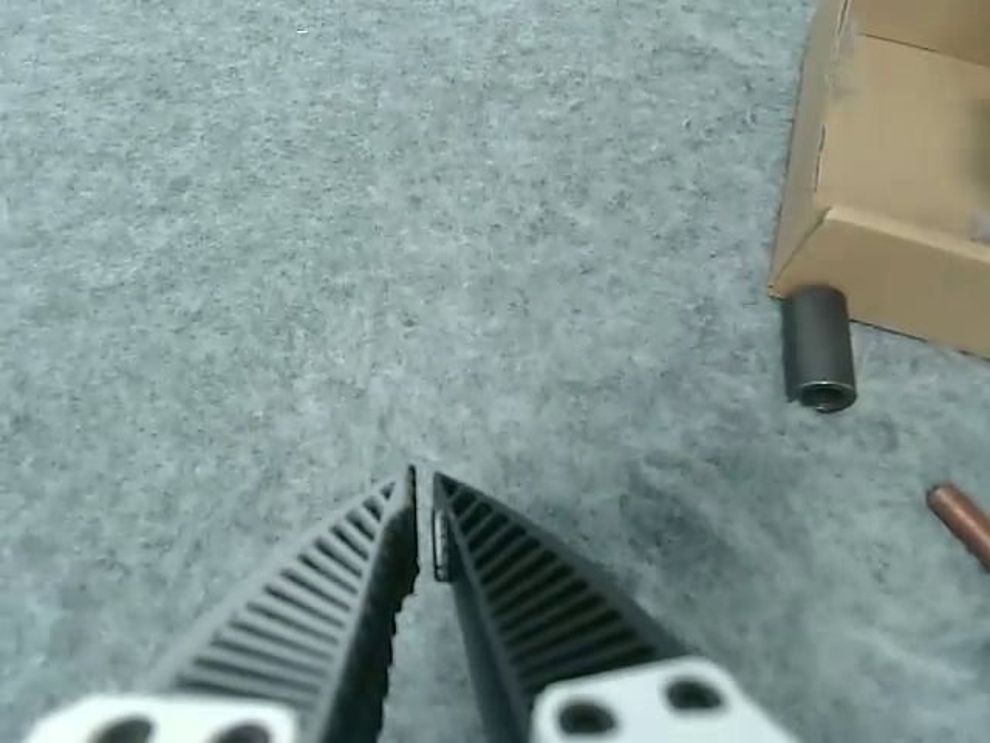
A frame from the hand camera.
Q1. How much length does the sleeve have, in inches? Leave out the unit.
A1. 1.6

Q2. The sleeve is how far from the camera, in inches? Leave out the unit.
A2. 7.8

